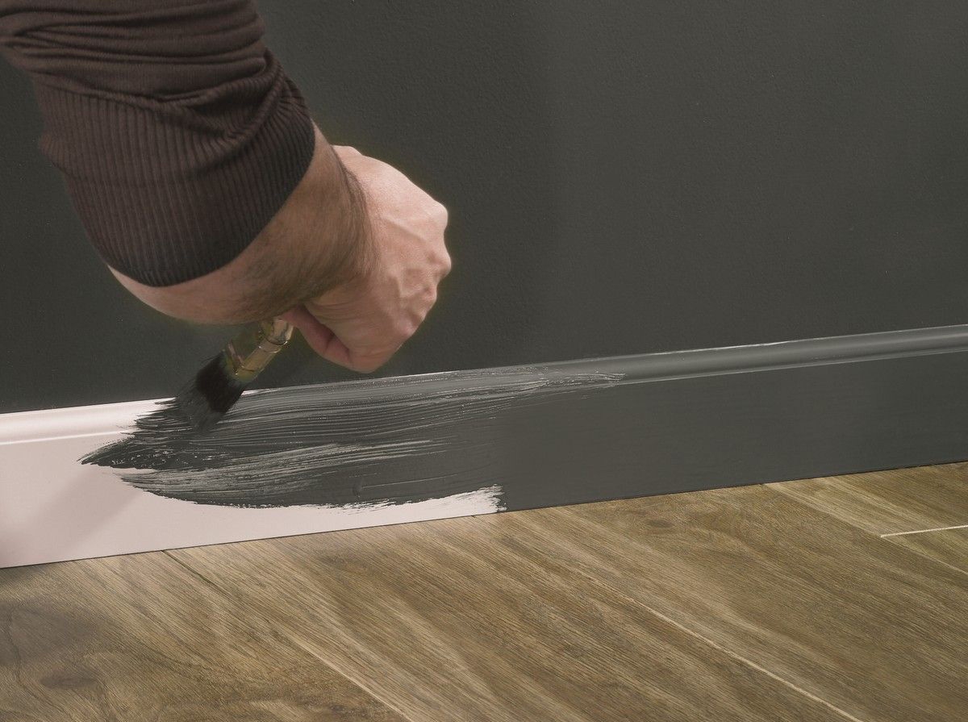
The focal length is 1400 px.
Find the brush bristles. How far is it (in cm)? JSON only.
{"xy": [209, 394], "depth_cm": 75.9}
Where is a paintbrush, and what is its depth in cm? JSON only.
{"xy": [231, 373], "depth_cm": 72.8}
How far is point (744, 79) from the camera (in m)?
0.827
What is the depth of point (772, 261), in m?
0.871
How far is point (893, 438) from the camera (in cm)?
91.9
